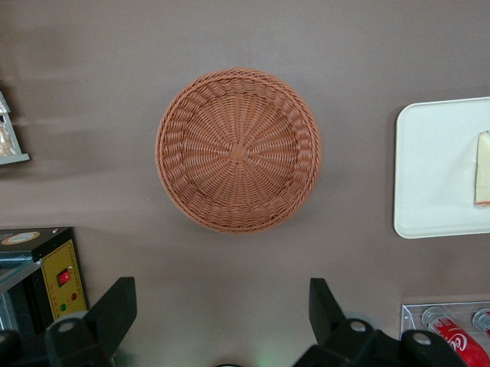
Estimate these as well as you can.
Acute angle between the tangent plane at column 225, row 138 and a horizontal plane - 1°
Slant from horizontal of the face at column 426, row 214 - 0°
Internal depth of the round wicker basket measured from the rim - 48 mm
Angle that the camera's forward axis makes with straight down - 13°
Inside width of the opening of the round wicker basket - 274 mm
